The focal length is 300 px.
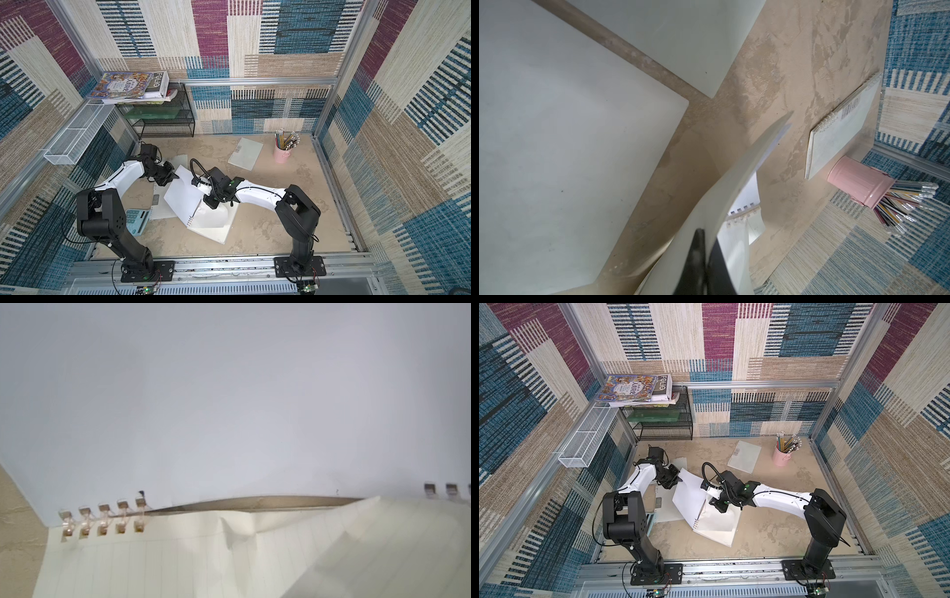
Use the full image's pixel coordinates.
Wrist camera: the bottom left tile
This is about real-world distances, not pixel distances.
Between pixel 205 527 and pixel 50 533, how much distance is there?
0.376 feet

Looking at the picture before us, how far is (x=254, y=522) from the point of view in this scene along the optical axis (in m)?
0.153

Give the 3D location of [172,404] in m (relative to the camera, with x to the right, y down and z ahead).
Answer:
(-0.027, -0.019, 0.139)

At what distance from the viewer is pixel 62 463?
17.2 centimetres

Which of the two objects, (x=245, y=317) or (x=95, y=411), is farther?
(x=95, y=411)

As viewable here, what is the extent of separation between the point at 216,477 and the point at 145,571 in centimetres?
6.6

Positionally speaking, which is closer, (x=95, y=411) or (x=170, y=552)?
(x=95, y=411)

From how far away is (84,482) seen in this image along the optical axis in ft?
0.578

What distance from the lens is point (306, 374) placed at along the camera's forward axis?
125 millimetres

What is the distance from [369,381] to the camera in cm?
12.4

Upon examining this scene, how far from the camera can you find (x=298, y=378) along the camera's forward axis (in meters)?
0.126

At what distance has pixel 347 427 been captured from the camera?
0.133 metres

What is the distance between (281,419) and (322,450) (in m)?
0.025

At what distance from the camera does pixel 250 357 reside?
123mm

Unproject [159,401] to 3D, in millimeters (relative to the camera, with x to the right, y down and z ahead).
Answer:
(-33, -20, 139)

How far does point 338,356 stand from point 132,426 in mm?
99

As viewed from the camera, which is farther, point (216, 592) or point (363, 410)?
point (216, 592)
